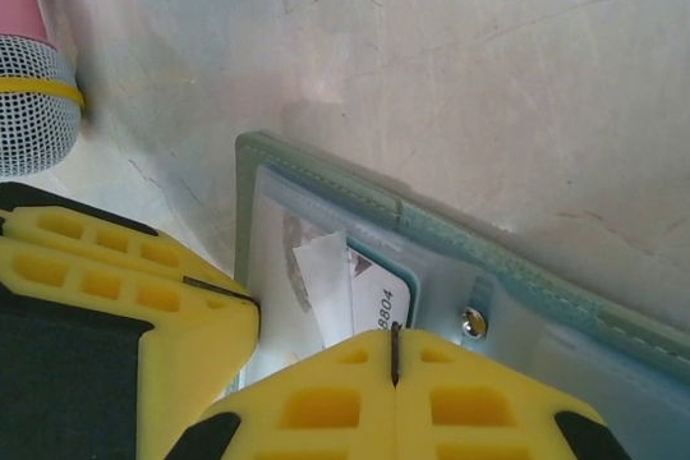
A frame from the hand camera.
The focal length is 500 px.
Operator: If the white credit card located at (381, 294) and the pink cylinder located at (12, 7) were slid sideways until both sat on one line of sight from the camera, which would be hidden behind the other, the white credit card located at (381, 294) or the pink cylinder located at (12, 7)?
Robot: the pink cylinder
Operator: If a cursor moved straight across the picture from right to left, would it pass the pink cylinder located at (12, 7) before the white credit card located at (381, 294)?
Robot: no
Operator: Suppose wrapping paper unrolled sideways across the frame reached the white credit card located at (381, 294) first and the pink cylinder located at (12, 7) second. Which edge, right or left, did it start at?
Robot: right
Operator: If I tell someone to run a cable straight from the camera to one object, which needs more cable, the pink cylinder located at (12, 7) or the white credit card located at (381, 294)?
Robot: the pink cylinder
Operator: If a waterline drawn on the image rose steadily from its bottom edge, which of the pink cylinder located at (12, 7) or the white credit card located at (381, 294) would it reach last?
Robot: the pink cylinder
